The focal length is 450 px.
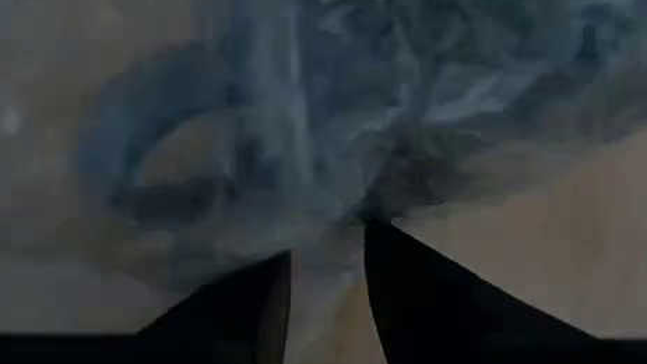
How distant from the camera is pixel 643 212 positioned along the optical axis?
0.198 m

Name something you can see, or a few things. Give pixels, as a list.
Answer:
- bubble wrap [324,247]

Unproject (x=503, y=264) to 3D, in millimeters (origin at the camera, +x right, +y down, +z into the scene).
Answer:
(65, 30, 171)

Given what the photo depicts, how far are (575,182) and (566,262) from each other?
40 mm

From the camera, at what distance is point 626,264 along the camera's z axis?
0.183m

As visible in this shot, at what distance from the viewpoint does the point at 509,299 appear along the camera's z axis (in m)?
0.069

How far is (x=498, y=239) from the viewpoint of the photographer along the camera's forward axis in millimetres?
176

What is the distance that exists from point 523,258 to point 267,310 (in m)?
0.135

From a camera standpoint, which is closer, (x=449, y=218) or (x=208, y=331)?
(x=208, y=331)

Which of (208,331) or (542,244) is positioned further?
(542,244)

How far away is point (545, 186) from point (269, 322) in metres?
0.160

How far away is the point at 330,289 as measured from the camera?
0.478 feet

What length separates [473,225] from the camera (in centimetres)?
17.6

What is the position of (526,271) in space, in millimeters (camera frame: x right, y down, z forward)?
(73, 32, 172)

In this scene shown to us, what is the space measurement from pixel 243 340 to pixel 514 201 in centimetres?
15.5

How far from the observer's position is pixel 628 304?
0.174 m

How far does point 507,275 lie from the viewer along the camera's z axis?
0.169m

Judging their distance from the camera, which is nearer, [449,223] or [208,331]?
[208,331]
